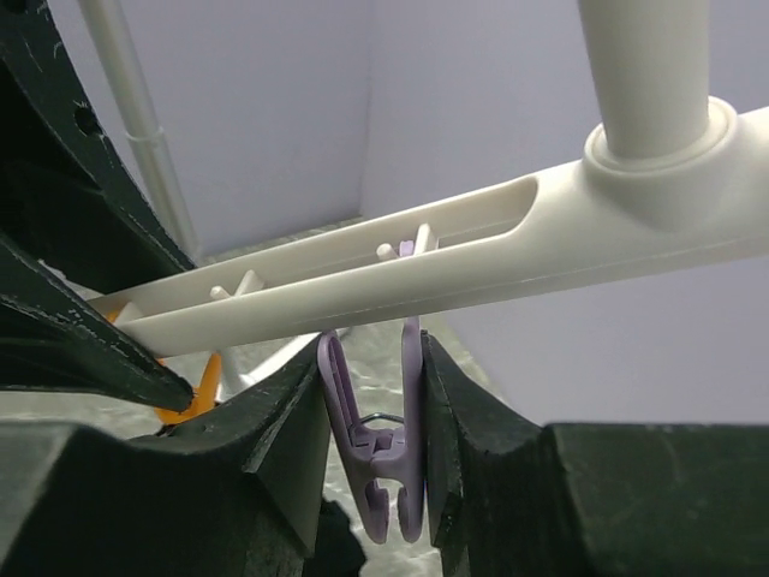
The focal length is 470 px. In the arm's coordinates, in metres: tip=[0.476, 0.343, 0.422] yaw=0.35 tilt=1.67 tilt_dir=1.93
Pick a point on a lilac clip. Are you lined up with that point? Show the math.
Lilac clip: at (375, 453)
Going straight down, the gripper lands at: (376, 344)
Gap right in the picture ≈ 0.002 m
Gap up in the picture ≈ -0.035 m
Picture right, in the arm's axes = (cos(yaw), sin(yaw)) = (cos(0.35), sin(0.35)) = (0.939, 0.343)
Picture up, in the arm's axes = (-sin(yaw), cos(yaw)) = (-0.343, 0.939)
Move = gap right × picture right + gap up × picture up = 0.002 × (0.939, 0.343) + (-0.035) × (-0.343, 0.939) = (0.014, -0.032) m
New position = tip + move = (0.476, 0.343) + (0.014, -0.032) = (0.490, 0.311) m
Length of the move = √(0.014² + (-0.032)²) = 0.035 m
Lined up (within 0.02 m)? 0.035 ≥ 0.02, so no
